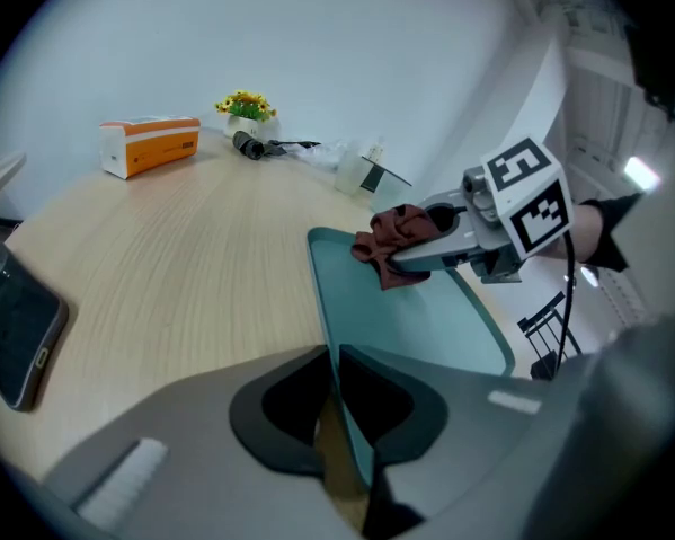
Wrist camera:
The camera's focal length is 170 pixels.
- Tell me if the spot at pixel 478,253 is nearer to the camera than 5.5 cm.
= No
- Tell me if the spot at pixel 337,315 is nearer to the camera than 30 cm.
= Yes
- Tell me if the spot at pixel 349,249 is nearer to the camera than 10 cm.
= No
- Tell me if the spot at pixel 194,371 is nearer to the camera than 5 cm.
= No
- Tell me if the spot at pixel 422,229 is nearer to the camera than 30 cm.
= Yes
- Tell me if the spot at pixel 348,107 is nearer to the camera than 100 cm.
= Yes
